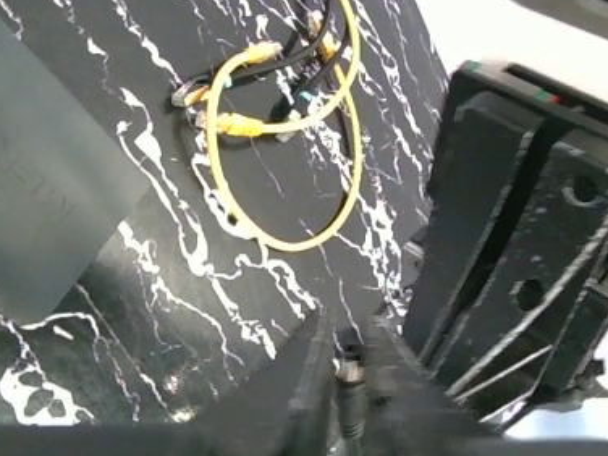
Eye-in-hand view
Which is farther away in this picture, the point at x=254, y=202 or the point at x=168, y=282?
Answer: It's the point at x=254, y=202.
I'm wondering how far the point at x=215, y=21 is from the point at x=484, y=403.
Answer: My estimate is 0.342 m.
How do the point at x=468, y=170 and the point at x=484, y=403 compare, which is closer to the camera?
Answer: The point at x=468, y=170, I think.
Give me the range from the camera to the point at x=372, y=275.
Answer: Looks like 0.541 m.
